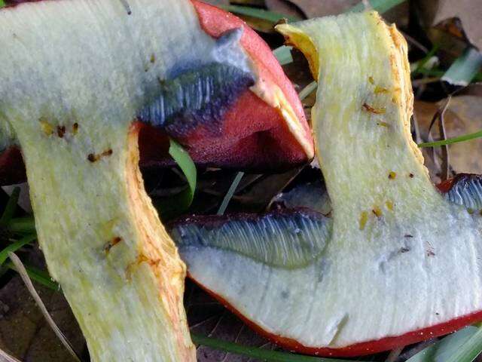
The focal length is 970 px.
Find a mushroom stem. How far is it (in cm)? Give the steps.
Pixel: (109, 250)
Edge pixels: (50, 139), (157, 359)
Apparent size = sqrt((157 - 50)**2 + (359 - 139)**2) = 245 px
Real size ~ 4.0 cm
Distance from the camera = focal length * real size / apparent size = 970 * 4.0 / 245 = 15.8 cm
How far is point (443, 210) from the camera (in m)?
0.171
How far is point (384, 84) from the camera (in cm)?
17.7
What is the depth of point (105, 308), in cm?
15.9
